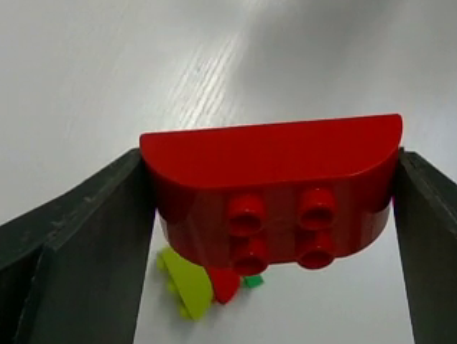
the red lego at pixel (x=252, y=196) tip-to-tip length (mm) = 55
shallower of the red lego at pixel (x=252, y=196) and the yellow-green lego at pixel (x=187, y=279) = red lego
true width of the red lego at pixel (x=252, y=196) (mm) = 34
